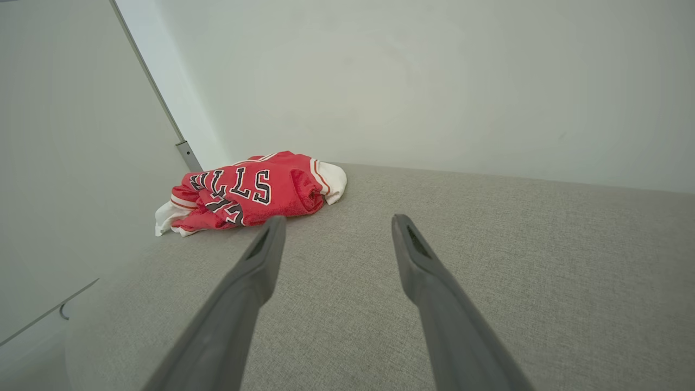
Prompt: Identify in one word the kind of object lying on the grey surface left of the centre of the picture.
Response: Clothing

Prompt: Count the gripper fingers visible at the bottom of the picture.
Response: There are two gripper fingers.

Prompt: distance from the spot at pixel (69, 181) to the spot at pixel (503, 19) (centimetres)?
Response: 125.0 cm

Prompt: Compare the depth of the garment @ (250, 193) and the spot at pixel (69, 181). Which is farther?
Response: the spot at pixel (69, 181)

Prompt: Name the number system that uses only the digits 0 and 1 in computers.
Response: Binary

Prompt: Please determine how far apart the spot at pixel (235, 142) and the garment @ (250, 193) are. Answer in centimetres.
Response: 81.1 cm

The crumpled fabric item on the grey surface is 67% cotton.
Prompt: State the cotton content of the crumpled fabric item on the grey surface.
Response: The crumpled fabric item is 67% cotton.

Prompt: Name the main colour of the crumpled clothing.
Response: Red

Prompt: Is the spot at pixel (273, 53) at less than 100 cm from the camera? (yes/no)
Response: yes

